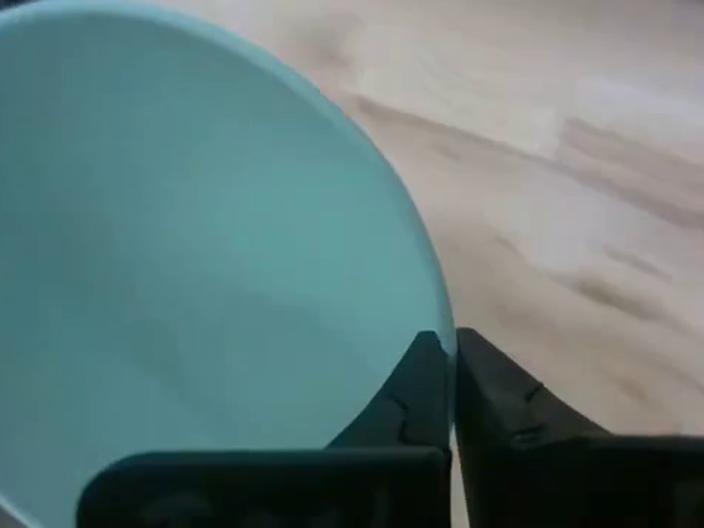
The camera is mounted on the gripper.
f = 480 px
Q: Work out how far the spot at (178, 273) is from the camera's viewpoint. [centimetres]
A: The spot at (178, 273) sits about 14.5 centimetres away.
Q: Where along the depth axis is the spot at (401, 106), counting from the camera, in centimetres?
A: 26.3 centimetres.
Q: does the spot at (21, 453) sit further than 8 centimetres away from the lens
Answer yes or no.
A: yes
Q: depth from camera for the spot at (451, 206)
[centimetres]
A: Roughly 25.0 centimetres.
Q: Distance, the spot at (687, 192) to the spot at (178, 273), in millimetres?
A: The distance is about 211 millimetres.
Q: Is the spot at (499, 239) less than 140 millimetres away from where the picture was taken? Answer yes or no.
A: no
